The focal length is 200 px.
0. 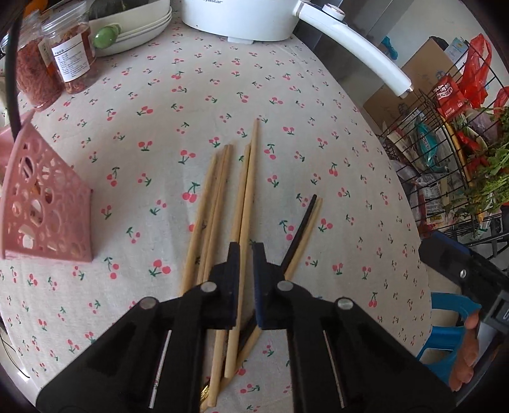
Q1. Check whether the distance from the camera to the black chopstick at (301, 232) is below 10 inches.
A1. yes

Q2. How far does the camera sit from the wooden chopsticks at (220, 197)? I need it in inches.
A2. The distance from the camera to the wooden chopsticks at (220, 197) comes out to 6.1 inches.

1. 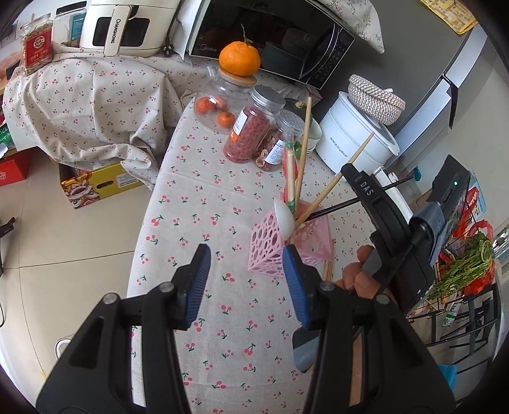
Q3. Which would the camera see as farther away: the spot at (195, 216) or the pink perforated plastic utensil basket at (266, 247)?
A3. Looking at the spot at (195, 216) and the pink perforated plastic utensil basket at (266, 247), the one further back is the spot at (195, 216).

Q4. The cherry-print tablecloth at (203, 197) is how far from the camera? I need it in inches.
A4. Relative to the camera, the cherry-print tablecloth at (203, 197) sits at a depth of 12.0 inches.

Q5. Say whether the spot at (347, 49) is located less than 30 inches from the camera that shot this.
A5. yes

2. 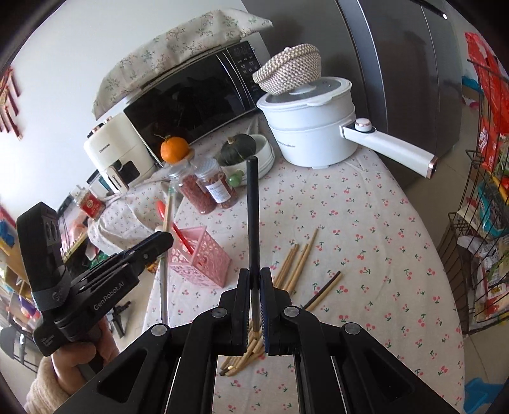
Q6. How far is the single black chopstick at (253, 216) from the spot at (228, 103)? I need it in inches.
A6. As the crow flies, the single black chopstick at (253, 216) to the spot at (228, 103) is 22.9 inches.

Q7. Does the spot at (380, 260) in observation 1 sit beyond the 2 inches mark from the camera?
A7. yes

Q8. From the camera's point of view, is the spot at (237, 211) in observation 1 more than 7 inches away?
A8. yes

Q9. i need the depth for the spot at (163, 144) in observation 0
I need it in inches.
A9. Seen from the camera, the spot at (163, 144) in observation 0 lies at a depth of 6.4 inches.

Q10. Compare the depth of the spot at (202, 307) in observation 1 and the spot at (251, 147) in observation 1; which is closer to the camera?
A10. Out of the spot at (202, 307) in observation 1 and the spot at (251, 147) in observation 1, closest to the camera is the spot at (202, 307) in observation 1.

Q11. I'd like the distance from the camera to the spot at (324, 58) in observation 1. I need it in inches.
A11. The spot at (324, 58) in observation 1 appears at a camera distance of 17.3 inches.

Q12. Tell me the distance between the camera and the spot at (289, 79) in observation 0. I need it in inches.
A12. The spot at (289, 79) in observation 0 appears at a camera distance of 9.3 inches.

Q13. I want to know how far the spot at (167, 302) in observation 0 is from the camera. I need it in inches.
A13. The spot at (167, 302) in observation 0 sits 2.8 inches from the camera.

